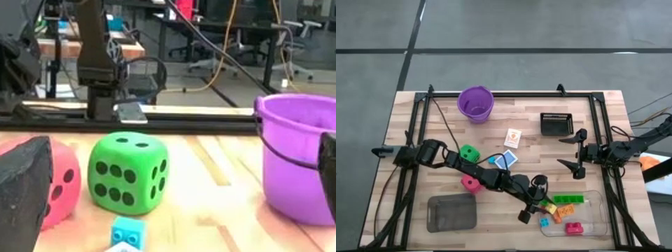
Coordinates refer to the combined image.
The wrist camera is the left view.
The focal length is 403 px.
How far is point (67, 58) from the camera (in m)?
1.586
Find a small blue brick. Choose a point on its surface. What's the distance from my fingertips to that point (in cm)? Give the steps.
Where the fingertips would meet: pixel (193, 156), depth ≈ 10.9 cm
Small blue brick: pixel (127, 231), depth ≈ 39.5 cm
Forward = object depth - fingertip depth = 39.5 - 10.9 = 28.6 cm
Right of the fingertips ≈ -3.8 cm
Down from the fingertips ≈ 12.3 cm
Distance = √(forward² + right² + down²) = √(28.6² + (-3.8)² + 12.3²) = 31.4 cm
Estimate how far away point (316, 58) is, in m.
5.093
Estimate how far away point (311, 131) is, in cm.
43.1
